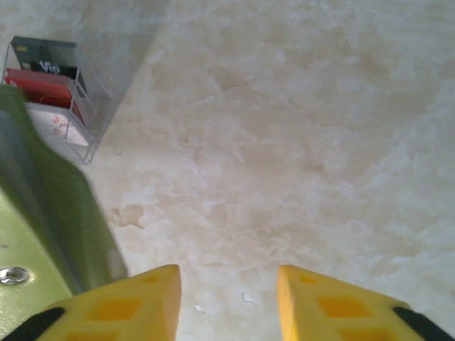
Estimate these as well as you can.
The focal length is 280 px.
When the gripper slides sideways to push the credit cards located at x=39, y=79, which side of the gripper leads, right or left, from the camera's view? left
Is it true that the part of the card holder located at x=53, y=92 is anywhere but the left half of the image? no
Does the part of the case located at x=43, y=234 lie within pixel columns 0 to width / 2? yes
